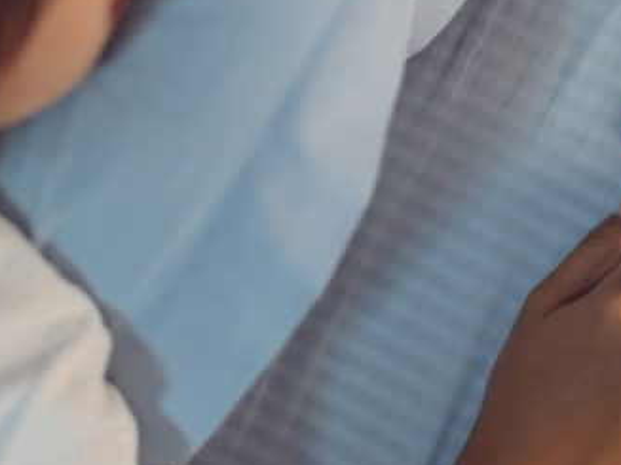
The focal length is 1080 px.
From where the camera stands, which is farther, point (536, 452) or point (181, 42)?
point (536, 452)

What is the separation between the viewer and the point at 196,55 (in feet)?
1.55

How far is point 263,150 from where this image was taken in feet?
1.65

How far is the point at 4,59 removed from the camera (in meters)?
0.38

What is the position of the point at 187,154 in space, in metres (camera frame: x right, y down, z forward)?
(-0.06, -0.04, 0.49)

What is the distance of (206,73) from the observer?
473 mm

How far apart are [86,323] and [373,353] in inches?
7.3

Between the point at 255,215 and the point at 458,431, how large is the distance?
20cm

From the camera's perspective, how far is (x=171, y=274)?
20.5 inches

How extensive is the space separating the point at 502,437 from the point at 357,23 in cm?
24

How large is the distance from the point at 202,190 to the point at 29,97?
93 millimetres

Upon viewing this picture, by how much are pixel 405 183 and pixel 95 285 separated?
20 cm

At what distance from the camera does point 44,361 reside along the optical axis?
0.48 m

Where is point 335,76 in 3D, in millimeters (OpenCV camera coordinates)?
(11, -72, 491)

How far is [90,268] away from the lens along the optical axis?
0.51 m

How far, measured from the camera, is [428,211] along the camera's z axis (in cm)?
63

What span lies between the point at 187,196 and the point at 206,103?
5 centimetres

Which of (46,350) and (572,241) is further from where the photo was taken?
(572,241)

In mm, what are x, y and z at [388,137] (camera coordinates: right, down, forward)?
(46, -57, 638)

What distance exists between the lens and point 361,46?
494 millimetres
